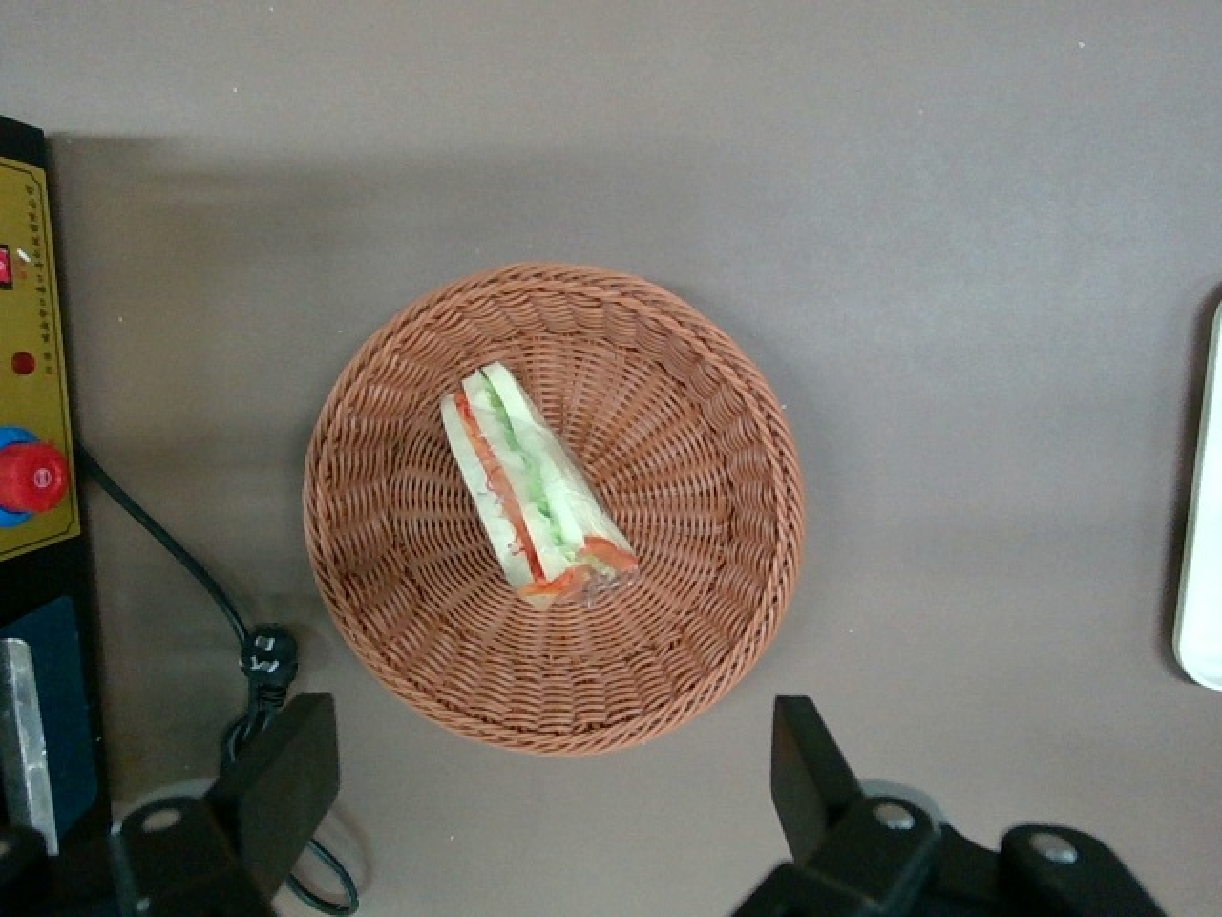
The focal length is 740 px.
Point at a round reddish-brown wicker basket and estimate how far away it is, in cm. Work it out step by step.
Pixel: (747, 614)
Opposite edges: (304, 509), (802, 509)
Span in pixels = 802 - 304 = 498 px
Actual span: about 28.9 cm
Distance = focal length * actual span / span in pixels = 740 * 28.9 / 498 = 42.9 cm
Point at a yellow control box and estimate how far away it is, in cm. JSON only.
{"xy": [31, 381], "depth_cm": 43.9}
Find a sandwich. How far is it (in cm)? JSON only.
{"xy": [531, 486], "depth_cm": 38.5}
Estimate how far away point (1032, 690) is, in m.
0.49
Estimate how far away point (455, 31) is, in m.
0.43
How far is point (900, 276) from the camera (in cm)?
44.6
